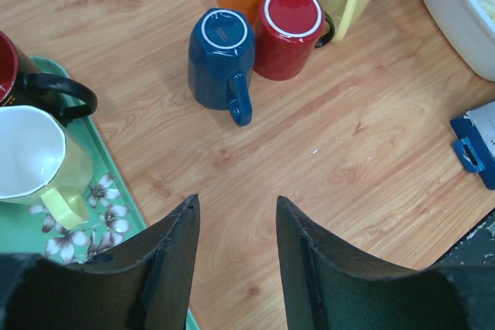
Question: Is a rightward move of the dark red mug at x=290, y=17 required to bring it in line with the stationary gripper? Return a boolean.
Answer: False

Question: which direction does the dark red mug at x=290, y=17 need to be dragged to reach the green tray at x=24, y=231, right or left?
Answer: left

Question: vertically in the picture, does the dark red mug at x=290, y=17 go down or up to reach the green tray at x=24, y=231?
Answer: down

